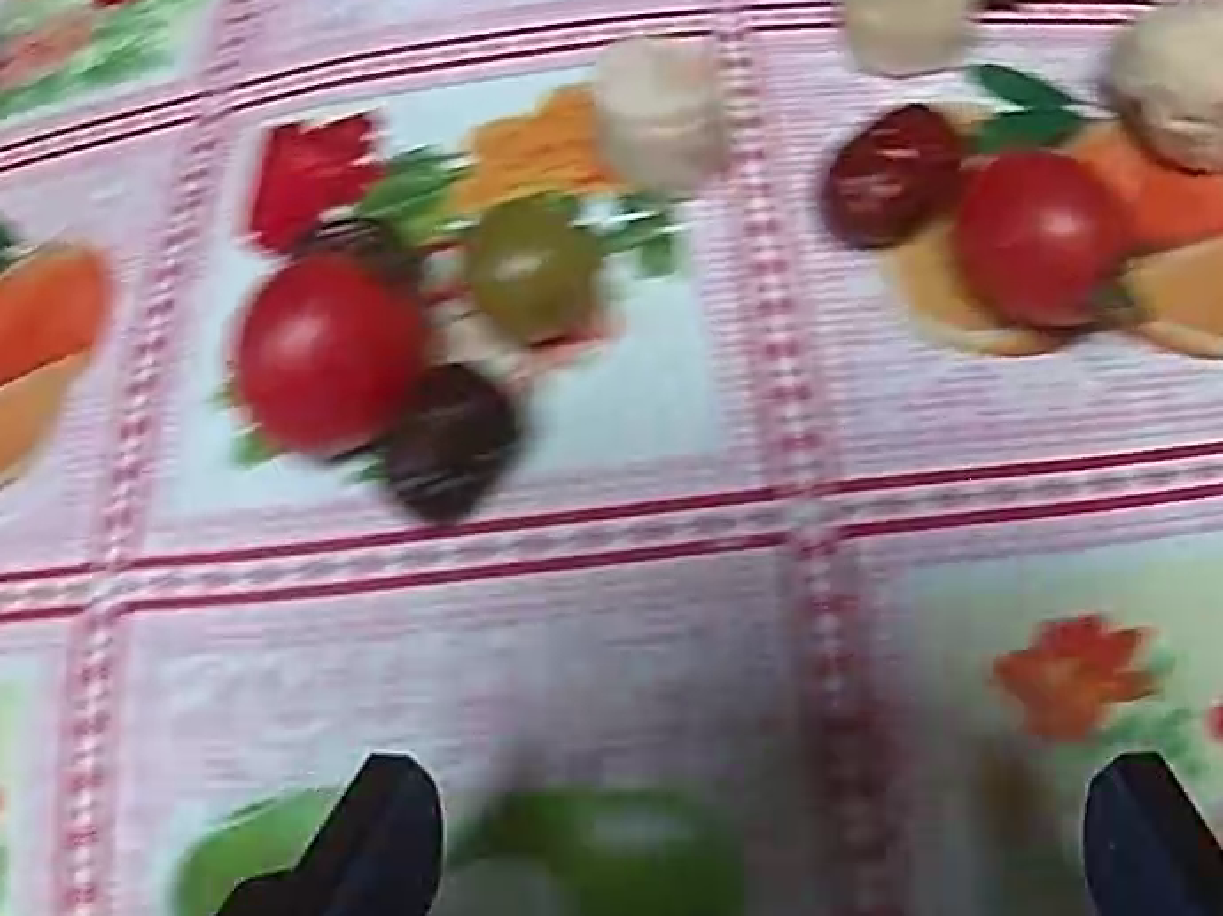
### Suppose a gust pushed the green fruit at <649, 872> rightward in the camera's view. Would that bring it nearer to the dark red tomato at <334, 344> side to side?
no

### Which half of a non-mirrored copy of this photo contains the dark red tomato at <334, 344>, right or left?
left

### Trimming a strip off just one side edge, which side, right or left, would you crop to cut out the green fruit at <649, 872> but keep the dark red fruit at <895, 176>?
left

